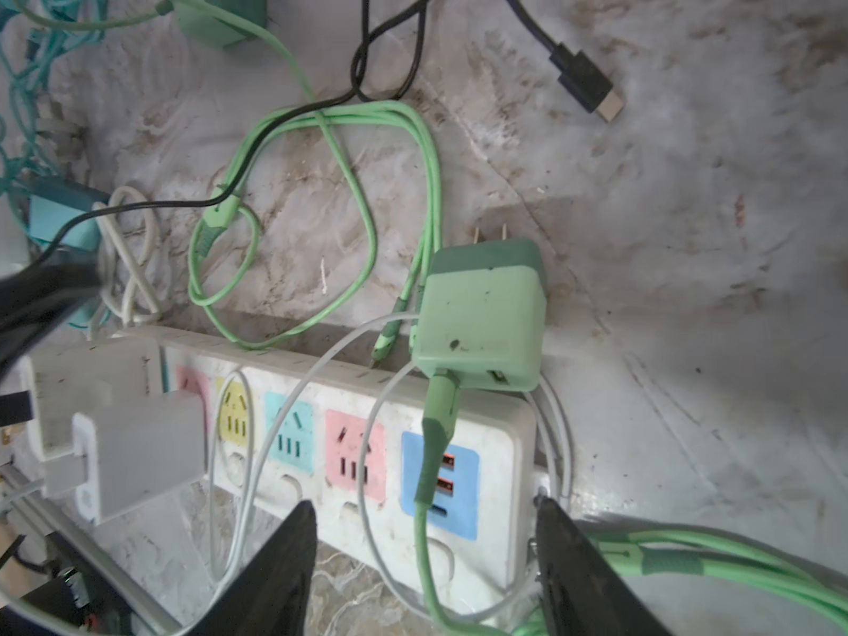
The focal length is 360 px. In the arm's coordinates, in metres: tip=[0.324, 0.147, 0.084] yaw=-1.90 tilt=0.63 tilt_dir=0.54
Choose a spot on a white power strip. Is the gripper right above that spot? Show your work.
White power strip: at (482, 520)
Spot straight below the gripper: (480, 458)
Error right in the image ≈ 0.000 m
Error up in the image ≈ -0.022 m
Image right, in the arm's axes = (cos(yaw), sin(yaw)) = (cos(-1.90), sin(-1.90)) = (-0.323, -0.946)
Image up, in the arm's axes = (-sin(yaw), cos(yaw)) = (0.946, -0.323)
Move = error right · image right + error up · image up = 0.000 · (-0.323, -0.946) + (-0.022) · (0.946, -0.323) = (-0.021, 0.007) m
Goal = tip + move = (0.324, 0.147) + (-0.021, 0.007) = (0.303, 0.154) m
Length of the move = √((-0.021)² + 0.007²) = 0.022 m
Lined up (within 0.02 m)? 0.022 ≥ 0.02, so no
